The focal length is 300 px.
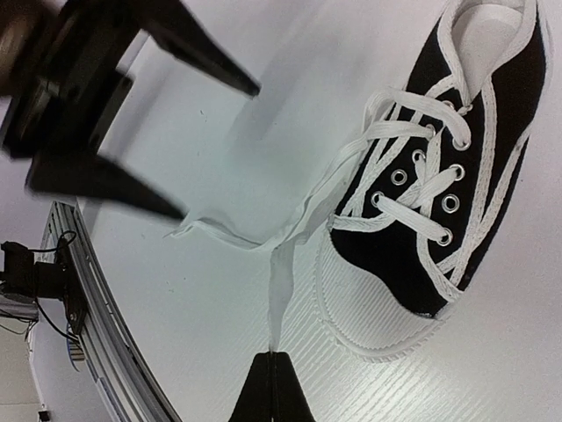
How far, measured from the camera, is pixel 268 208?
243 mm

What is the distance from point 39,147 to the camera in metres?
0.12

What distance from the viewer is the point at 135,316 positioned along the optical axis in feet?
1.07

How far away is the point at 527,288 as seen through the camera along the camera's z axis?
0.419ft

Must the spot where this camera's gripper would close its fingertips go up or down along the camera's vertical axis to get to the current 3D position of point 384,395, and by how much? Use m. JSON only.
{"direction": "down", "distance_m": 0.067}

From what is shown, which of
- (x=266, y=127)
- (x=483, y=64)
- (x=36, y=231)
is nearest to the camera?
(x=483, y=64)

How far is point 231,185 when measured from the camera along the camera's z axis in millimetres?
271

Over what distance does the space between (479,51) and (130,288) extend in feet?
1.36

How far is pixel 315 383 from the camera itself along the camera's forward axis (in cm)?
19.0

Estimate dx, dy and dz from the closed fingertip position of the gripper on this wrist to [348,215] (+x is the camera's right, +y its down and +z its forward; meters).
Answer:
(0.040, -0.050, 0.066)

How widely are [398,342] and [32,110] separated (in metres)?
0.21

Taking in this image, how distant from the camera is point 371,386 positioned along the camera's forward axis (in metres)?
0.17

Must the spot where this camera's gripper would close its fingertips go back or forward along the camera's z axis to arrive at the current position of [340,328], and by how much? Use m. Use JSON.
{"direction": "forward", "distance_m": 0.057}

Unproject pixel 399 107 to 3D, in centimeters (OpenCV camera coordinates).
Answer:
(6.5, -5.4, 14.2)

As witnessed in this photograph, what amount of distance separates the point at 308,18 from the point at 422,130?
0.21 m

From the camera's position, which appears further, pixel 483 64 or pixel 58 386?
pixel 58 386

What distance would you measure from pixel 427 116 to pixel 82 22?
0.16m

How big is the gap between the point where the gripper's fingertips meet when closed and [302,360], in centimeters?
12.2

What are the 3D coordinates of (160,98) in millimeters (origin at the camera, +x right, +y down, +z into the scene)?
(-163, -160, 389)

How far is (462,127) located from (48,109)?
189mm

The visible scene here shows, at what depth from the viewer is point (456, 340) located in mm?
146

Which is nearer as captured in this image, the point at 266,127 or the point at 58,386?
the point at 266,127

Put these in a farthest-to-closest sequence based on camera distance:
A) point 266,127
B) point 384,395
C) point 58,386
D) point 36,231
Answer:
1. point 36,231
2. point 58,386
3. point 266,127
4. point 384,395

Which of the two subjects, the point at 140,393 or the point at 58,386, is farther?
the point at 58,386

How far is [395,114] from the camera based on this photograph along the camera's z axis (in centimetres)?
14.6

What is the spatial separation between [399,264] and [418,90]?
8.7cm

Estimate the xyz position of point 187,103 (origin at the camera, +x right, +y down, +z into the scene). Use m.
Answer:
(-0.107, -0.132, 0.343)
